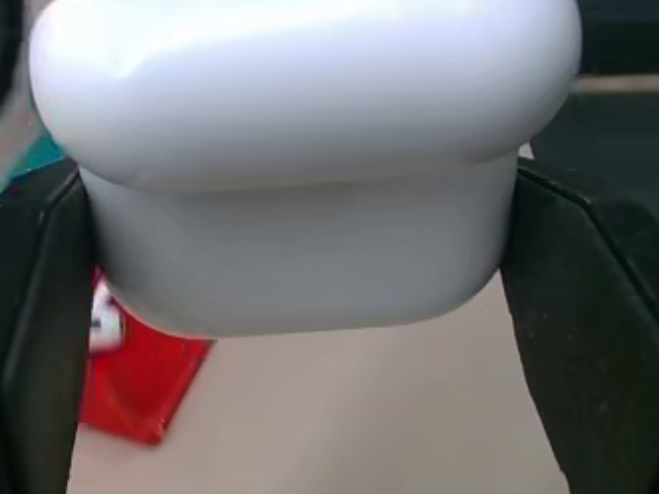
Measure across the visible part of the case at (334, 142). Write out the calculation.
Actual size ≈ 4.5 cm
Edges: (79, 164), (543, 125)
Size in pixels = √((543 − 79)² + (164 − 125)²) = 466 px
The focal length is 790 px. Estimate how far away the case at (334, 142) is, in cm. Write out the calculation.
Distance from the camera = focal length × actual size / size in pixels = 790 × 4.5 / 466 = 7.6 cm
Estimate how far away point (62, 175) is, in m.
0.091
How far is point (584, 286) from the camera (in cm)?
7.6
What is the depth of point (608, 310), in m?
0.071
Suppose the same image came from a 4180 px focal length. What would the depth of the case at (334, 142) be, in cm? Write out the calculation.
Distance from the camera = focal length × actual size / size in pixels = 4180 × 4.5 / 466 = 40.4 cm
